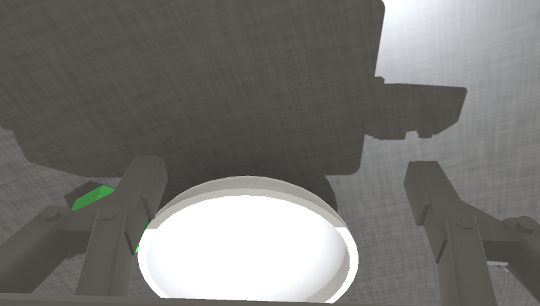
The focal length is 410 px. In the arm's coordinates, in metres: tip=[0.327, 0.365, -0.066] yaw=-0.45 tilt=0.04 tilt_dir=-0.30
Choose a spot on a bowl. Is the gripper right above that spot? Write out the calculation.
Bowl: pixel (248, 244)
Where the gripper would land: (283, 136)
Offset right in the picture ≈ -0.014 m
Offset up in the picture ≈ -0.052 m
Picture right, in the arm's axes = (cos(yaw), sin(yaw)) = (cos(-0.45), sin(-0.45)) = (0.900, -0.435)
Picture up, in the arm's axes = (-sin(yaw), cos(yaw)) = (0.435, 0.900)
Move = offset right × picture right + offset up × picture up = -0.014 × (0.900, -0.435) + (-0.052) × (0.435, 0.900) = (-0.035, -0.041) m
Target = tip + move = (0.327, 0.365) + (-0.035, -0.041) = (0.292, 0.324) m
Distance to move = √((-0.035)² + (-0.041)²) = 0.054 m
Lined up (within 0.02 m)? 0.054 ≥ 0.02, so no
